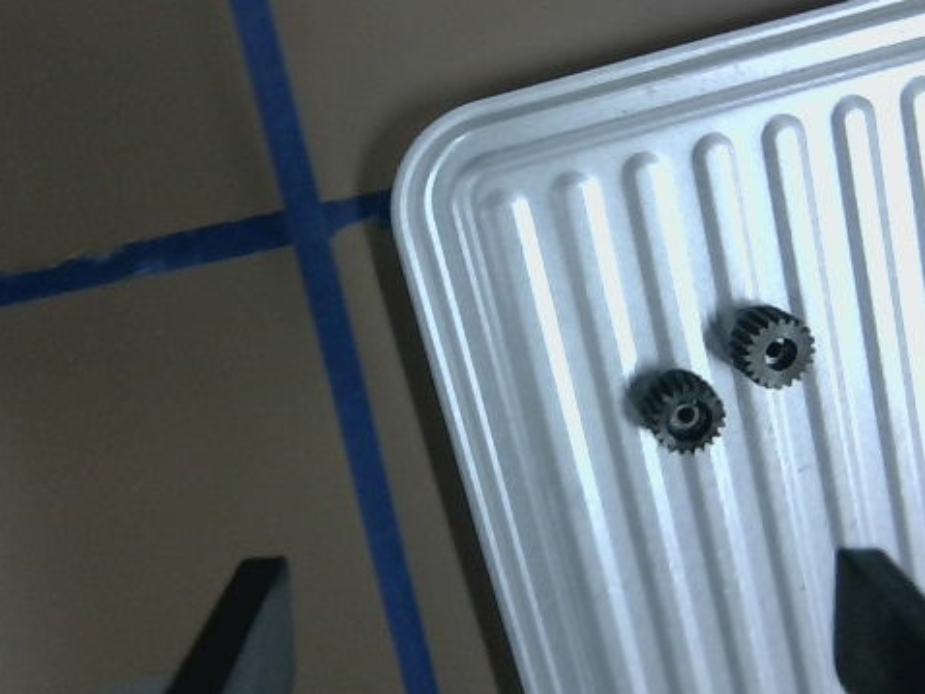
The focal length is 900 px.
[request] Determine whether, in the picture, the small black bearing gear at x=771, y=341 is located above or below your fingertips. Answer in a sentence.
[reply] The small black bearing gear at x=771, y=341 appears above the fingertips in the picture.
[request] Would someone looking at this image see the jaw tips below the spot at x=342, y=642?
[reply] No.
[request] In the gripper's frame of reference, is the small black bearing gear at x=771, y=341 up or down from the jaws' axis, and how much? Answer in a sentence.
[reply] Move 0.8 inches up.
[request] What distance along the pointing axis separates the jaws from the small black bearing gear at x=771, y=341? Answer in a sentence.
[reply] That'd be 3.8 inches.
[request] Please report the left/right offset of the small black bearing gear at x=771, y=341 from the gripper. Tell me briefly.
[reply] From here, 2.6 inches right.
